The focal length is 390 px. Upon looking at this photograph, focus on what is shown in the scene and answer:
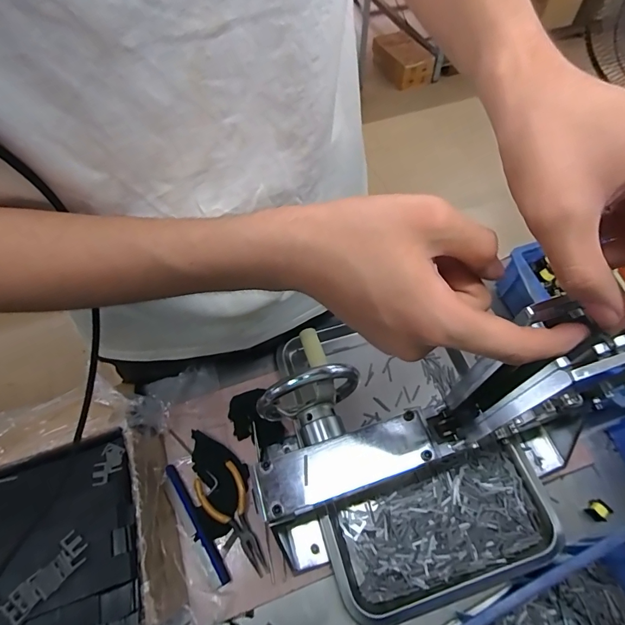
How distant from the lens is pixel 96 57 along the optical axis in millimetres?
191

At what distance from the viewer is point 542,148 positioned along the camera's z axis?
0.587 ft

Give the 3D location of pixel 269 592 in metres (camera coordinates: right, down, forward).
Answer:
(-0.046, 0.300, 0.415)

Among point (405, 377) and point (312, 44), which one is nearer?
point (312, 44)

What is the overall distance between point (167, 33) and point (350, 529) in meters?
0.47

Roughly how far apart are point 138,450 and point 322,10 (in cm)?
44.4

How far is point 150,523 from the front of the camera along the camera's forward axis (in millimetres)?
407

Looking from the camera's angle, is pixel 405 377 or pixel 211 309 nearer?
pixel 211 309

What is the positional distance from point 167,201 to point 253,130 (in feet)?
0.26

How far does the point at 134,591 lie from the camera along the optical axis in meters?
0.37

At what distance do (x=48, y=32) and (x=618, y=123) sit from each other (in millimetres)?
255

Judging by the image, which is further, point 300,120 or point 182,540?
point 182,540

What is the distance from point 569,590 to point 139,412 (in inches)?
19.75

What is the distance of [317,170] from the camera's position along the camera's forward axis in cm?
26.6

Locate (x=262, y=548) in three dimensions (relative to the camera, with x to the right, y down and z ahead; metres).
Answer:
(-0.055, 0.264, 0.433)

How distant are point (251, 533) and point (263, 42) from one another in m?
0.46

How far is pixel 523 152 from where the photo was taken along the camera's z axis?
0.19 m

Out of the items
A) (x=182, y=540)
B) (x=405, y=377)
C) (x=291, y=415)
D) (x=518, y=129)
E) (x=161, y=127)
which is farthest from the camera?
(x=405, y=377)

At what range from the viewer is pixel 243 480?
0.47m

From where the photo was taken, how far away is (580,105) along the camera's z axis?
0.18m

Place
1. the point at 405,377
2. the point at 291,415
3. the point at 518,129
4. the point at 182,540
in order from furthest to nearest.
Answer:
the point at 405,377 > the point at 182,540 > the point at 291,415 > the point at 518,129

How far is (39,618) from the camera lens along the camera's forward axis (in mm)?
361

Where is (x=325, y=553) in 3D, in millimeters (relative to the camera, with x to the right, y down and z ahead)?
(15, 268, 432)
